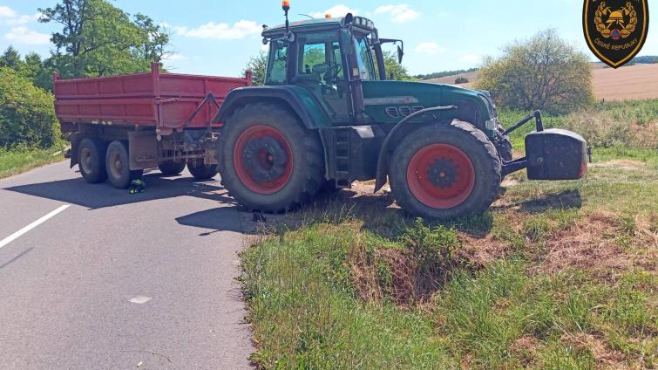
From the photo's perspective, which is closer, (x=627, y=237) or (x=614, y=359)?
(x=614, y=359)

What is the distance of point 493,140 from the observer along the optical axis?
754cm

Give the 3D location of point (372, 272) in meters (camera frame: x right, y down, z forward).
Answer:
(0.47, 0.95, 5.77)

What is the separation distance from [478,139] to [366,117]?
179cm

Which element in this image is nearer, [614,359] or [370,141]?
[614,359]

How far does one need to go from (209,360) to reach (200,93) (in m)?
7.92

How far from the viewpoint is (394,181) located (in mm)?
6969

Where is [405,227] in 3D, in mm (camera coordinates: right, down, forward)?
(921, 508, 6414)

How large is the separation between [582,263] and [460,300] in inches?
47.9

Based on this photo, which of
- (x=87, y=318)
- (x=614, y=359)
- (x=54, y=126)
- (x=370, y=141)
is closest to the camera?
(x=614, y=359)

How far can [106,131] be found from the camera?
11.9 metres

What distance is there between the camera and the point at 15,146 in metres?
23.9

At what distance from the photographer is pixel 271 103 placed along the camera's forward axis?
806 centimetres

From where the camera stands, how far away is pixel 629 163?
989 cm

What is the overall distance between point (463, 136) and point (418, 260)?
68.4 inches

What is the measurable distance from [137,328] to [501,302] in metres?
3.24

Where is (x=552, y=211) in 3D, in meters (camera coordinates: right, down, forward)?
(2.70, 0.32, 6.44)

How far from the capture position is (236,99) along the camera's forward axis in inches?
327

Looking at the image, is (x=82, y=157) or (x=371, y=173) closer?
(x=371, y=173)

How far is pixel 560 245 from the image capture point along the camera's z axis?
5547mm

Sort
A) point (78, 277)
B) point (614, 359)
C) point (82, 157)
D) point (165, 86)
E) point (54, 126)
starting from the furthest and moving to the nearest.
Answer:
point (54, 126) → point (82, 157) → point (165, 86) → point (78, 277) → point (614, 359)

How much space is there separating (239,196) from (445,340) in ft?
15.2

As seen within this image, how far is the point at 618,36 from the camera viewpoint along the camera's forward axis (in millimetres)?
6535
